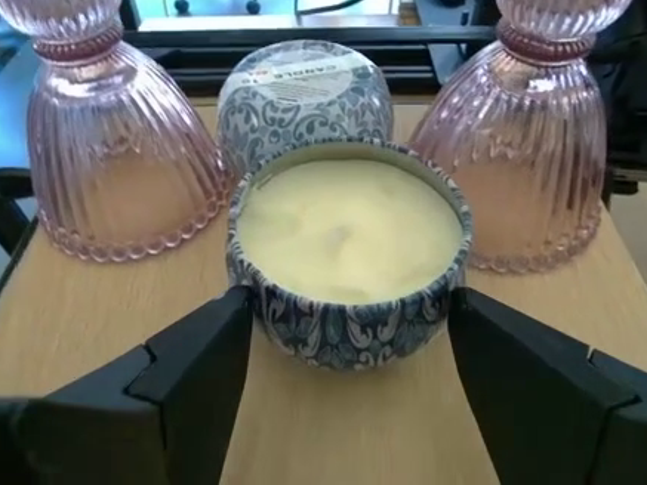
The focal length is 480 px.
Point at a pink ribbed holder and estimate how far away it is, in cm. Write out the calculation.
Position in the image: (513, 127)
Endpoints: (446, 85), (604, 118)
Apparent size = √((604 - 446)² + (118 - 85)²) = 161 px
Real size ≈ 4.4 cm
Distance = focal length × real size / apparent size = 480 × 4.4 / 161 = 13.1 cm
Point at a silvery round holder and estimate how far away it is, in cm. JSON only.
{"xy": [341, 336], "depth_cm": 9.7}
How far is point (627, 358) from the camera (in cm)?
12.6
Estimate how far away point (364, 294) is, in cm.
10.1
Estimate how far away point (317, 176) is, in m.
0.126
